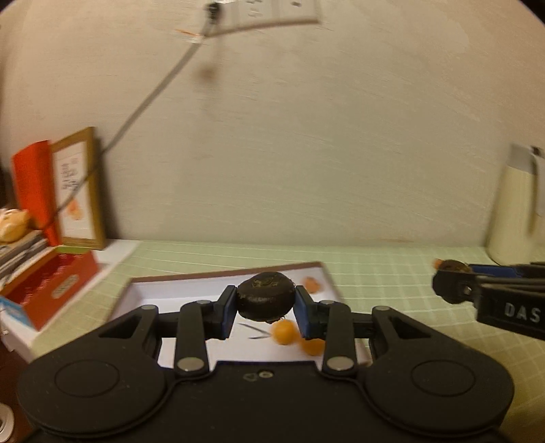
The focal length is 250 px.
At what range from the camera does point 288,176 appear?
1.674ft

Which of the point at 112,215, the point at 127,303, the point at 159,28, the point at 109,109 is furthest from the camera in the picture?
the point at 112,215

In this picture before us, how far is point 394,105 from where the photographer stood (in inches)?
16.10

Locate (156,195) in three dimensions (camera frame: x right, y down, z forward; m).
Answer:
(-0.276, -0.085, 0.584)

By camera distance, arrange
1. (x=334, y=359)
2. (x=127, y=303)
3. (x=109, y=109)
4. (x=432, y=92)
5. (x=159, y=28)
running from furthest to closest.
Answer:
(x=109, y=109) > (x=159, y=28) > (x=432, y=92) > (x=127, y=303) > (x=334, y=359)

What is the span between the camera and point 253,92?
45.5 centimetres

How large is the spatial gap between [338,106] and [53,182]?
0.840 meters

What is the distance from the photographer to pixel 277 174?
512mm

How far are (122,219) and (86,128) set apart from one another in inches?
11.03

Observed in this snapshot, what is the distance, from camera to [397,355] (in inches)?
2.33

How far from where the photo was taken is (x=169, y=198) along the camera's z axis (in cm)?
58.0

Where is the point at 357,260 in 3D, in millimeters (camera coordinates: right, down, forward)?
(174, 59, 465)

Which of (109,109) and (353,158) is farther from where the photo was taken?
(109,109)

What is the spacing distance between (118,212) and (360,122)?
25.69 inches

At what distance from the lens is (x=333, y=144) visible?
1.532 ft

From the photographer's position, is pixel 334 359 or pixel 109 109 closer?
pixel 334 359

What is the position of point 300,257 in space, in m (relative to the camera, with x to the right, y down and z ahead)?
(0.066, 0.054, 0.491)

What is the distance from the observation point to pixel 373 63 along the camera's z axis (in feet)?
1.261

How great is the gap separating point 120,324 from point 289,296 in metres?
0.085

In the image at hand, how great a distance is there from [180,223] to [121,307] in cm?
30.8

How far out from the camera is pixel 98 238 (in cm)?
57.8

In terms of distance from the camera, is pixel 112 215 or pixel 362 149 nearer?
pixel 362 149

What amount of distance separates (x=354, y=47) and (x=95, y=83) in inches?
25.83
